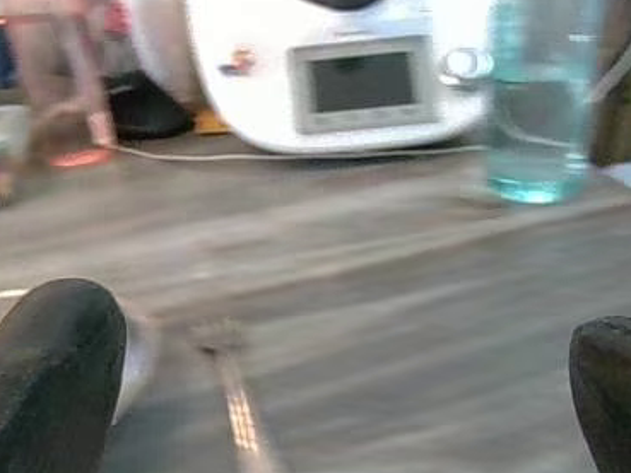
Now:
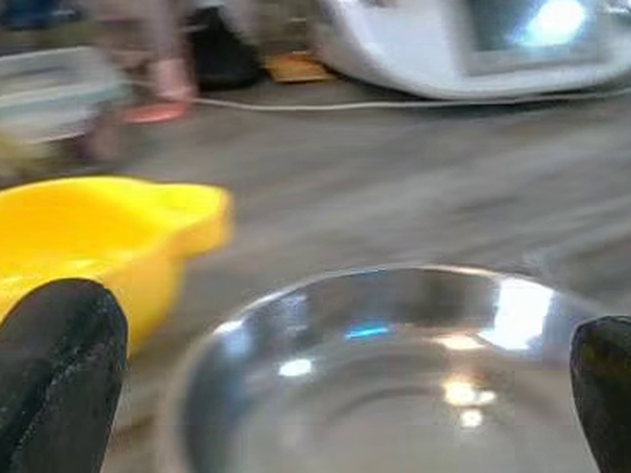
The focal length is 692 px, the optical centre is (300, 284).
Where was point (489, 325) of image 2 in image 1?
hidden
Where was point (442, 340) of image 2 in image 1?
hidden
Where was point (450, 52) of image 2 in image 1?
[292, 113]
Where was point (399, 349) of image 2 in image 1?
hidden
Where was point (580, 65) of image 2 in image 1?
[409, 126]
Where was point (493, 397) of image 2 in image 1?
hidden
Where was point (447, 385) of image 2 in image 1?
hidden
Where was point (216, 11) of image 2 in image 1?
[143, 73]
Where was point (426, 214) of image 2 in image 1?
[186, 251]
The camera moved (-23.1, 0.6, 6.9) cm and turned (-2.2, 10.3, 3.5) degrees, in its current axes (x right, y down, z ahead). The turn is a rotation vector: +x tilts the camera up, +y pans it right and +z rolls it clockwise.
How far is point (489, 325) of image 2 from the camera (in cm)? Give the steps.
Match in image 1: hidden, so can't triangulate
Depth by eye ≈ 25.4 cm
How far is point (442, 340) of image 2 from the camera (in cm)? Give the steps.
Match in image 1: hidden, so can't triangulate
Depth by eye ≈ 25.6 cm
